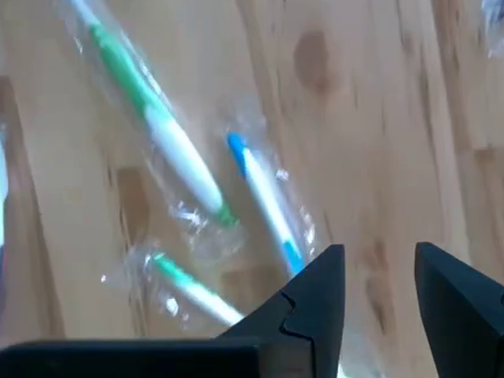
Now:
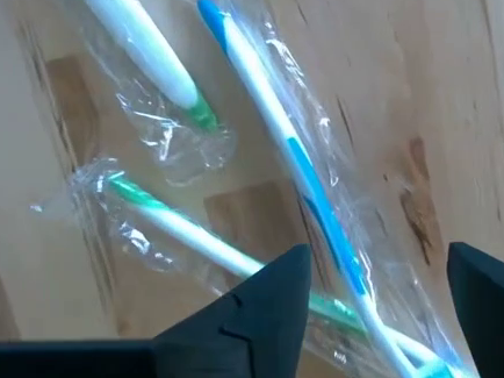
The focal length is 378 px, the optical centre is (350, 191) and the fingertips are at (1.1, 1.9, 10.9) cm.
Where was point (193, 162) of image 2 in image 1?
[215, 248]
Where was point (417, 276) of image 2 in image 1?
[375, 344]
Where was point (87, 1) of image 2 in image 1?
[152, 137]
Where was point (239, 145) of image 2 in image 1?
[248, 239]
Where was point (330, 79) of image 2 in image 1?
[318, 197]
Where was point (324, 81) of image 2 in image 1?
[314, 198]
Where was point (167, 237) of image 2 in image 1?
[192, 303]
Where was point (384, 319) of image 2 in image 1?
[349, 375]
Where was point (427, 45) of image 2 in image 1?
[391, 175]
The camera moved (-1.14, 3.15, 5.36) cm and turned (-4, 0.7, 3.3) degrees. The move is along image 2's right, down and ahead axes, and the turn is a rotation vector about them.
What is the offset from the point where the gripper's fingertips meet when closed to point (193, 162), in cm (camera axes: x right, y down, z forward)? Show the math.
Same point in image 1: (215, 248)
Lens distortion: small
With the camera's turn undone = (215, 248) rotated by (4, -0.7, -3.3) degrees = (214, 229)
Disparity in y = 229 − 162 = 67 px
Pixels from centre = 229 − 191 = 38 px
Depth = (focal length × move down − pixels from centre × move ahead) ÷ disparity = (378 × 3.15 − 38 × 5.36) ÷ 67 = (1190.7 − 203.68) ÷ 67 = 987.02 ÷ 67 = 14.7 cm
Right of the camera = (x − centre x) × depth ÷ focal length = (193 − 350) × 14.7 ÷ 378 = -6.1 cm
Down from the camera = (y − centre y) × depth ÷ focal length = (162 − 191) × 14.7 ÷ 378 = -1.1 cm
From the fingertips = (right, down, depth) − fingertips = (-6.1, -1.1, 14.7) − (1.1, 1.9, 10.9) = (-7.2, -3.0, 3.8) cm
Would closing now pinch that exact spot? no
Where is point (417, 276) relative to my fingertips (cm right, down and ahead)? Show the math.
Same point in image 1: (375, 344)
Lens distortion: small
With the camera's turn undone = (375, 344) rotated by (4, -0.7, -3.3) degrees = (378, 312)
Disparity in x = 378 − 417 = -39 px
Pixels from centre = 378 − 350 = 28 px
Depth = (focal length × move right − pixels from centre × move ahead) ÷ disparity = (378 × (-1.14) − 28 × 5.36) ÷ (-39) = (-430.92 − 150.08) ÷ (-39) = -581 ÷ (-39) = 14.9 cm
Right of the camera = (x − centre x) × depth ÷ focal length = (417 − 350) × 14.9 ÷ 378 = 2.6 cm
Down from the camera = (y − centre y) × depth ÷ focal length = (276 − 191) × 14.9 ÷ 378 = 3.4 cm
From the fingertips = (right, down, depth) − fingertips = (2.6, 3.4, 14.9) − (1.1, 1.9, 10.9) = (1.5, 1.5, 4.0) cm
Would closing now pinch that exact spot? no
